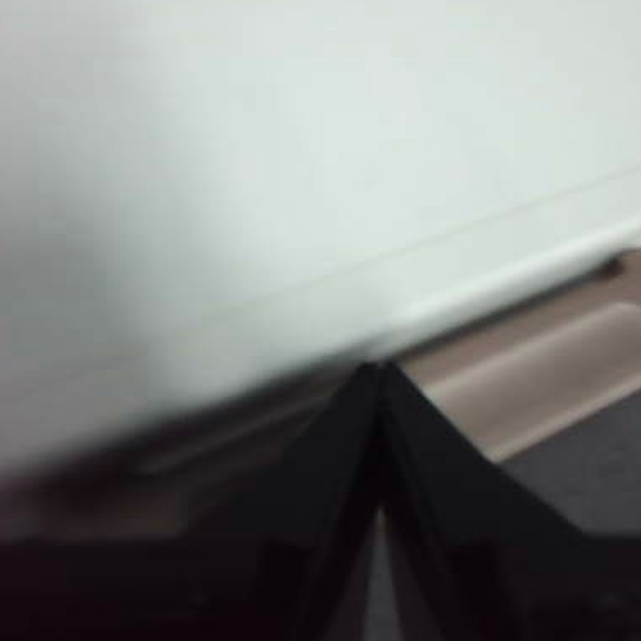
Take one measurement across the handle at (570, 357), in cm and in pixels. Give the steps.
Actual span ≈ 2.3 cm
Opposite edges: (544, 303), (596, 411)
Span in pixels = sqrt((596 - 544)^2 + (411 - 303)^2) = 120 px
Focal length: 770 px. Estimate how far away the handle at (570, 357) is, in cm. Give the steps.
Depth = focal length * actual span / span in pixels = 770 * 2.3 / 120 = 14.8 cm
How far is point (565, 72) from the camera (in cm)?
17.0
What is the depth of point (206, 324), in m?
0.120
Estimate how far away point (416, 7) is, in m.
0.170
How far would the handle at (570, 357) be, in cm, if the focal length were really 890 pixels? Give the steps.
Depth = focal length * actual span / span in pixels = 890 * 2.3 / 120 = 17.1 cm
